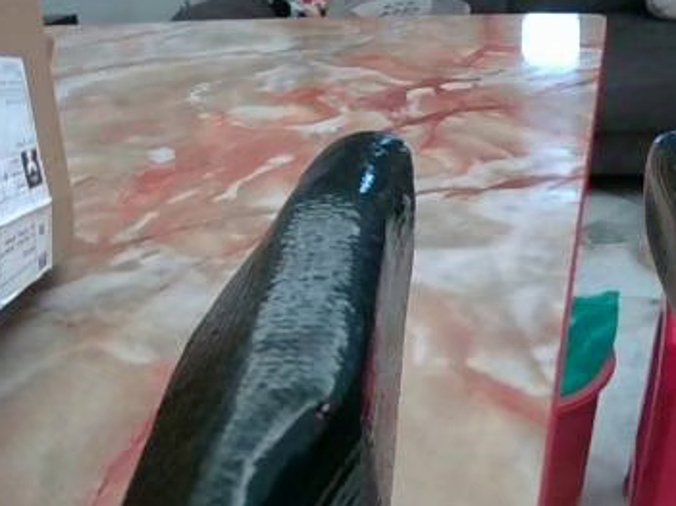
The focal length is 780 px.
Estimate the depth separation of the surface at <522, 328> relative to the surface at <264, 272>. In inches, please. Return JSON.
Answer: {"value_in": 9.7}
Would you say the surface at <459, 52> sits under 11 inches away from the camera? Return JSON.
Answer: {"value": false}
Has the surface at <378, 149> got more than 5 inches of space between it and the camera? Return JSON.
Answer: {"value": false}
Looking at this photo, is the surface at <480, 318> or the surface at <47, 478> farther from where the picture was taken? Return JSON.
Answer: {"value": "surface at <480, 318>"}
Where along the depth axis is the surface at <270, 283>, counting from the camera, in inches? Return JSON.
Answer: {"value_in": 2.5}
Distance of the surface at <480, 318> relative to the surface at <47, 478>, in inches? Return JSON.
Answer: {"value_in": 6.5}
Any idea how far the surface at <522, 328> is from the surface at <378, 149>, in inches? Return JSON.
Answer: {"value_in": 9.5}
